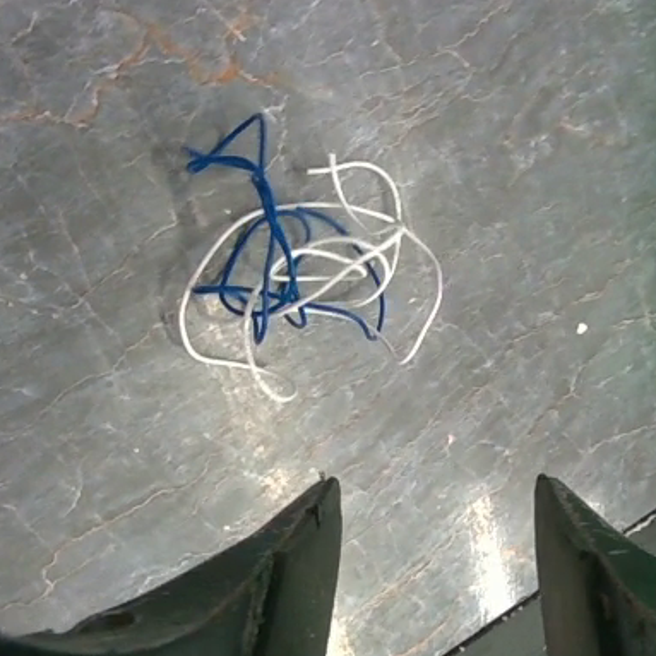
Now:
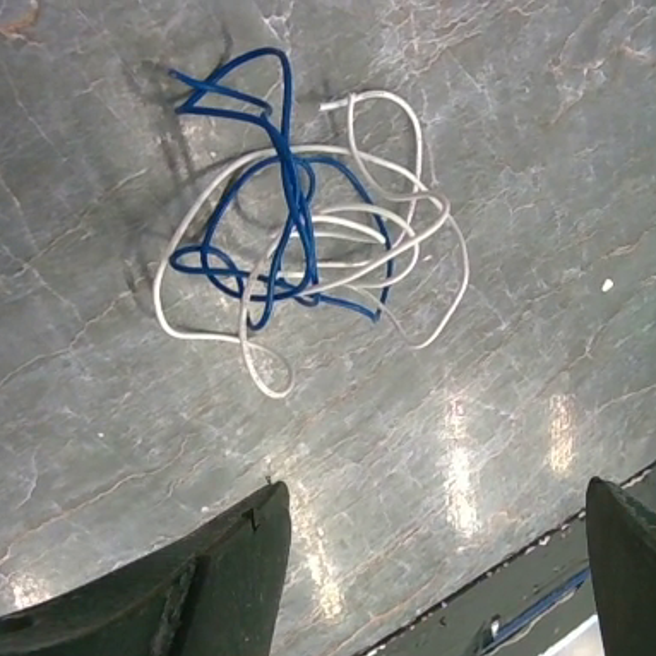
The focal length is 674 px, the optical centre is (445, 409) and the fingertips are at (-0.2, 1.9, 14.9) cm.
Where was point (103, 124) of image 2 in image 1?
[143, 188]
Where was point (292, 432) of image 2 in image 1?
[302, 456]
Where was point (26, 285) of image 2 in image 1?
[80, 315]
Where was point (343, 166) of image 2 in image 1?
[334, 221]
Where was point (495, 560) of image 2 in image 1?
[509, 604]
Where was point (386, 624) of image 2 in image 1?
out of view
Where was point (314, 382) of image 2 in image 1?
[320, 410]
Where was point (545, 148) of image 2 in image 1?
[506, 206]
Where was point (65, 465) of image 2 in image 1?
[106, 476]
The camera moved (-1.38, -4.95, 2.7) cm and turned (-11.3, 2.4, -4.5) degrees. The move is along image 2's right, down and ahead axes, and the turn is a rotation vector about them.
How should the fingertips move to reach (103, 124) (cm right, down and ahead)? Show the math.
Match in image 1: (143, 188)
Lens distortion: small
With the camera's turn undone = (143, 188) rotated by (11.3, -2.4, 4.5) degrees = (103, -6)
Shift in y = -6 - 124 = -130 px
Pixels from centre = -6 - 409 = -415 px
Depth = (focal length * move down - pixels from centre * move ahead) / shift = (674 * (-4.95) - (-415) * 2.7) / (-130) = (-3336.3 - (-1120.5)) / (-130) = -2215.8 / (-130) = 17.0 cm
Right of the camera = (x - centre x) * depth / focal length = (103 - 445) * 17.0 / 674 = -8.6 cm
Down from the camera = (y - centre y) * depth / focal length = (124 - 409) * 17.0 / 674 = -7.2 cm
From the fingertips = (right, down, depth) - fingertips = (-8.6, -7.2, 17.0) - (-0.2, 1.9, 14.9) = (-8.4, -9.1, 2.1) cm
If I closed now, would that point be between the fingertips? no
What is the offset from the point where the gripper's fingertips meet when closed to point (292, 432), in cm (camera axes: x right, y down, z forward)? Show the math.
Match in image 1: (302, 456)
Lens distortion: small
With the camera's turn undone = (302, 456) rotated by (11.3, -2.4, 4.5) degrees = (273, 310)
Shift in y = 310 - 432 = -122 px
Pixels from centre = 310 - 409 = -99 px
Depth = (focal length * move down - pixels from centre * move ahead) / shift = (674 * (-4.95) - (-99) * 2.7) / (-122) = (-3336.3 - (-267.3)) / (-122) = -3069 / (-122) = 25.2 cm
Right of the camera = (x - centre x) * depth / focal length = (292 - 445) * 25.2 / 674 = -5.7 cm
Down from the camera = (y - centre y) * depth / focal length = (432 - 409) * 25.2 / 674 = 0.9 cm
From the fingertips = (right, down, depth) - fingertips = (-5.7, 0.9, 25.2) - (-0.2, 1.9, 14.9) = (-5.5, -1.0, 10.3) cm
If I closed now, would that point be between the fingertips? no
